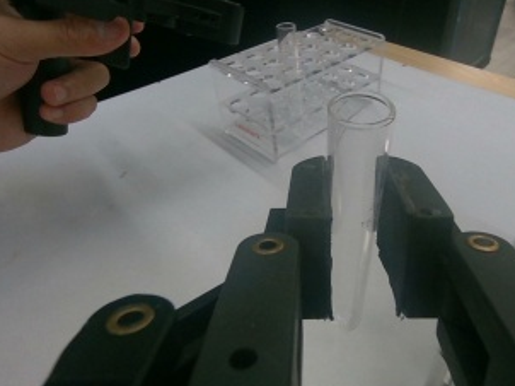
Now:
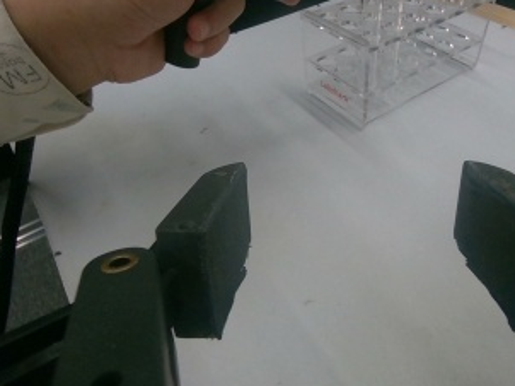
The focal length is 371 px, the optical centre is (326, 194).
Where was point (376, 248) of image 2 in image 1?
hidden
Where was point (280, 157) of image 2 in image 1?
[197, 194]
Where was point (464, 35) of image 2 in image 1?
[365, 74]
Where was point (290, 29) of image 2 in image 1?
[212, 77]
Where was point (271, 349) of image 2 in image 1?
hidden
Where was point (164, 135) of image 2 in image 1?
[83, 183]
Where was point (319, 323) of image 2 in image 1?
hidden
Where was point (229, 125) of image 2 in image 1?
[149, 168]
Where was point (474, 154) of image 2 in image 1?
hidden
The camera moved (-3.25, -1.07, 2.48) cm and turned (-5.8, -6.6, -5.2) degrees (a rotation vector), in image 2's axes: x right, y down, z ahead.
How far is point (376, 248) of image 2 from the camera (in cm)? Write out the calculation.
Match in image 1: hidden, so can't triangulate
Estimated depth ≈ 22.9 cm
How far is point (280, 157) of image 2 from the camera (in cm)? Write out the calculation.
Match in image 1: (197, 194)
Lens distortion: small
With the camera's turn undone = (197, 194) rotated by (5.8, 6.6, 5.2) degrees = (245, 147)
Parallax in x = 245 − 280 = -35 px
Pixels from centre = 245 − 326 = -81 px
Depth = (focal length × move right − pixels from centre × move ahead) / parallax = (371 × (-3.25) − (-81) × 2.48) / (-35) = (-1205.75 − (-200.88)) / (-35) = -1004.87 / (-35) = 28.7 cm
